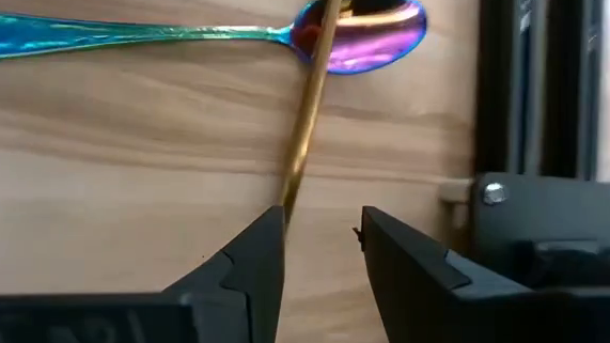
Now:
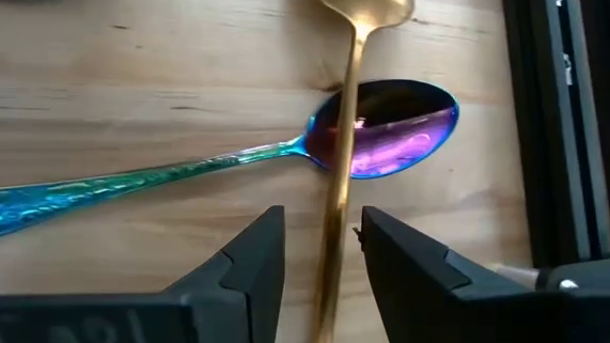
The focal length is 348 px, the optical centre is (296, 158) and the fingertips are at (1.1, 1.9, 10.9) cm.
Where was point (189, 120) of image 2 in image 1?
out of view
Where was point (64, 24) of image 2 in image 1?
out of view
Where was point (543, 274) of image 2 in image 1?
[478, 182]
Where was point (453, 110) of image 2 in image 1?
[423, 21]
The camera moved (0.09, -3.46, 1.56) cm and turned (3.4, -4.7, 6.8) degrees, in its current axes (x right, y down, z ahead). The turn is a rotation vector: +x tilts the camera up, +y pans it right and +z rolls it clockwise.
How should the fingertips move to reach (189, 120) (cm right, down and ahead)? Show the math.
Same point in image 1: out of view, so can't triangulate
Depth by eye ≈ 11.2 cm
Right of the camera = (x - centre x) · depth / focal length = (189 - 296) · 11.2 / 348 = -3.4 cm
Down from the camera = (y - centre y) · depth / focal length = (120 - 158) · 11.2 / 348 = -1.2 cm
From the fingertips = (right, down, depth) - fingertips = (-3.4, -1.2, 11.2) - (1.1, 1.9, 10.9) = (-4.5, -3.1, 0.3) cm
Would closing now pinch that exact spot? no
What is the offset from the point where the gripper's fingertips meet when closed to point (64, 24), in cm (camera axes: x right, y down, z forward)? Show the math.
Same point in image 1: out of view, so can't triangulate
Depth by eye ≈ 10.4 cm
Right of the camera = (x - centre x) · depth / focal length = (64 - 296) · 10.4 / 348 = -6.9 cm
Down from the camera = (y - centre y) · depth / focal length = (24 - 158) · 10.4 / 348 = -4.0 cm
From the fingertips = (right, down, depth) - fingertips = (-6.9, -4.0, 10.4) - (1.1, 1.9, 10.9) = (-8.0, -5.9, -0.5) cm
Would closing now pinch that exact spot? no
